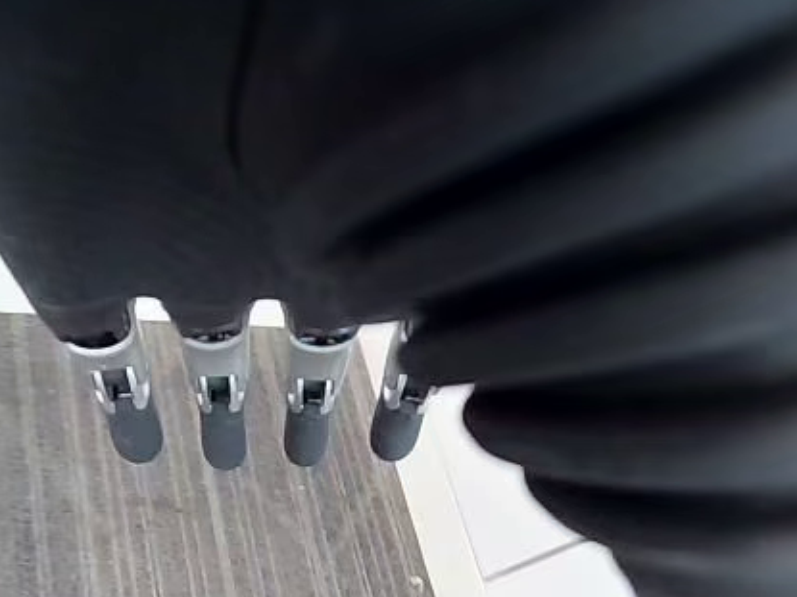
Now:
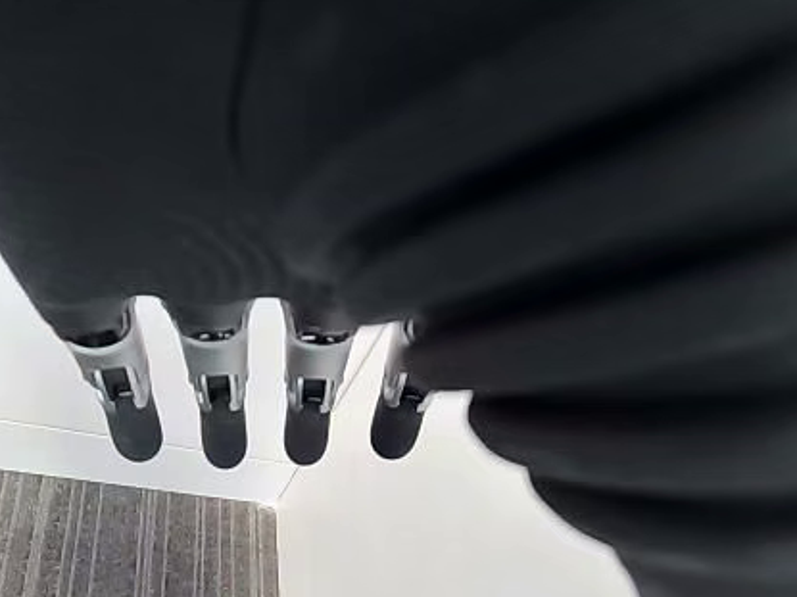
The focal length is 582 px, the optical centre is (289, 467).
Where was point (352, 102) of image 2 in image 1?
on the gripper
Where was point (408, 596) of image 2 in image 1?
hidden
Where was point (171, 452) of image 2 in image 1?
hidden
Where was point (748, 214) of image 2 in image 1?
on the gripper
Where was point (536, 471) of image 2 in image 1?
on the gripper
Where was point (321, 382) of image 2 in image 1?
on the gripper
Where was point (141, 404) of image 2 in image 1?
on the gripper
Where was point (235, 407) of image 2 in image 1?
on the gripper
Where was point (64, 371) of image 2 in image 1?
hidden
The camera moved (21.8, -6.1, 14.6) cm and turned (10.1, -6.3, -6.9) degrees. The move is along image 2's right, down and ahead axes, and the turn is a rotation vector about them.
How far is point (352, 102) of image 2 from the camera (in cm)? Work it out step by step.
Match in image 1: it moves with the camera, so can't triangulate
Depth ≈ 5.5 cm
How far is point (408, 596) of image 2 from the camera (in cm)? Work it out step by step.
Match in image 1: hidden, so can't triangulate
Depth ≈ 41.5 cm
